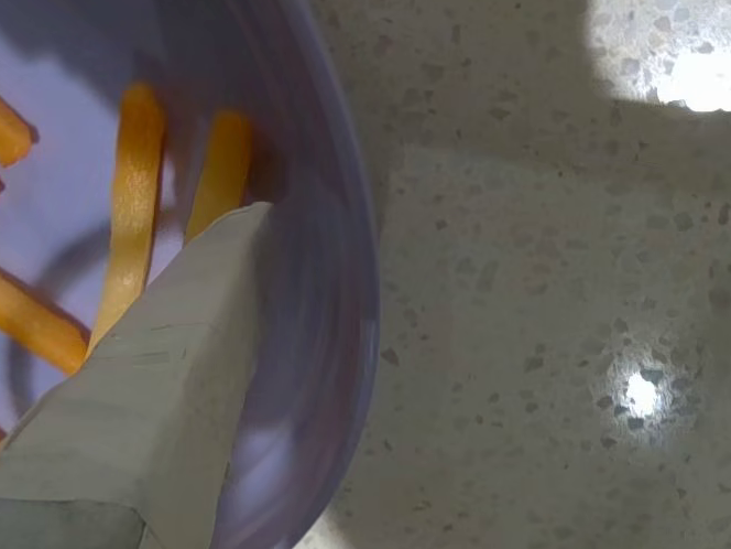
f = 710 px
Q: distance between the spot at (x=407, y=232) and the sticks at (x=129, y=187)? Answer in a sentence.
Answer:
Between the spot at (x=407, y=232) and the sticks at (x=129, y=187), the distance is 5.6 cm.
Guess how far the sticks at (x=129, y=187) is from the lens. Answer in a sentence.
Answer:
In camera coordinates, the sticks at (x=129, y=187) have a depth of 14.7 cm.
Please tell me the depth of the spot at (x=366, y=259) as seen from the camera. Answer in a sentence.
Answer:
The spot at (x=366, y=259) is at a depth of 13.0 cm.
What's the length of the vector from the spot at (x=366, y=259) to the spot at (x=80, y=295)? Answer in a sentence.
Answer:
The distance separating the spot at (x=366, y=259) and the spot at (x=80, y=295) is roughly 7.5 cm.
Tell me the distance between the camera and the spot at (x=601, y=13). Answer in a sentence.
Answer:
Seen from the camera, the spot at (x=601, y=13) lies at a depth of 11.7 cm.
